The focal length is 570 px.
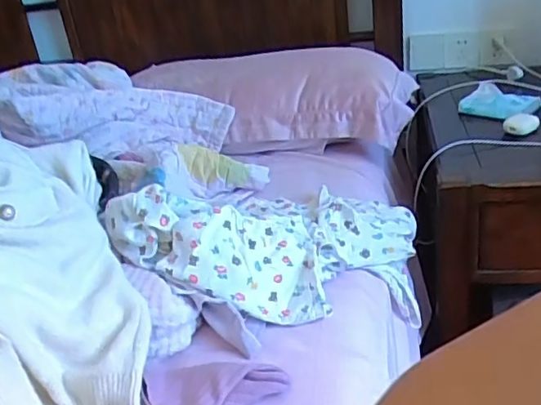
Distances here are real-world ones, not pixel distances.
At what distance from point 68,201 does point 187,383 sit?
250 millimetres

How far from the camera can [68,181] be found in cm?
66.9

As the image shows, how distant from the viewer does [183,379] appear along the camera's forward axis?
0.563 metres

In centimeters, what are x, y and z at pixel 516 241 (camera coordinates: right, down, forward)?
(38.5, 6.1, 89.0)

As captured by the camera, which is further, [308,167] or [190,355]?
[308,167]

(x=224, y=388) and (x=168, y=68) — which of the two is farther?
(x=168, y=68)

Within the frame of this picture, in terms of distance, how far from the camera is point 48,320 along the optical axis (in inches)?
21.02

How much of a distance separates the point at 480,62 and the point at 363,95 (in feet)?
1.483

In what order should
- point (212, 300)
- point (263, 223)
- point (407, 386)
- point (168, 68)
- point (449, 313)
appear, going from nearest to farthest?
1. point (407, 386)
2. point (212, 300)
3. point (263, 223)
4. point (449, 313)
5. point (168, 68)

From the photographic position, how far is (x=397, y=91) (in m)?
1.054

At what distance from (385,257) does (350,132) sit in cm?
35.0

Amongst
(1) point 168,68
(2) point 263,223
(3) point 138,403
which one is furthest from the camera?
(1) point 168,68

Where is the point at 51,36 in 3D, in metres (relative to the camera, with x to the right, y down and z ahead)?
(-0.627, -0.475, 1.627)

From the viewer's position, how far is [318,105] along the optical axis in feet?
3.478

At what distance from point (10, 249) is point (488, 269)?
0.715 metres

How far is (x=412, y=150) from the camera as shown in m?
1.356

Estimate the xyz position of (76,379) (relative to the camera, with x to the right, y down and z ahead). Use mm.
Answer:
(-184, 168, 540)

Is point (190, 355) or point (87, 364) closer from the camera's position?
point (87, 364)

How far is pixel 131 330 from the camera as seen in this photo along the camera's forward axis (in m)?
0.565

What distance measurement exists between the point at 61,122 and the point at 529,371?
1.019 metres

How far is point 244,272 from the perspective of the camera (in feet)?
2.131

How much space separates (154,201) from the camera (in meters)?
0.683

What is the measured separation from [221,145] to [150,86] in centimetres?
19.0
